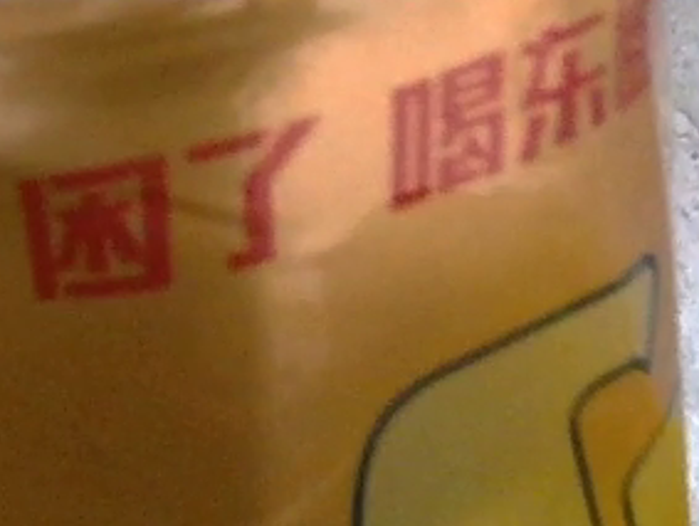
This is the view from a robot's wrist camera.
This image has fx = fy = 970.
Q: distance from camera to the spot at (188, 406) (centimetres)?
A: about 6.4 cm
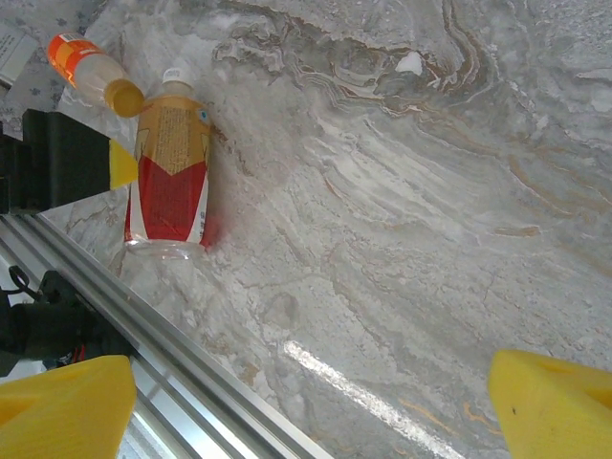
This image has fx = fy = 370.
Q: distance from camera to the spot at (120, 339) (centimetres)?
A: about 40.0 cm
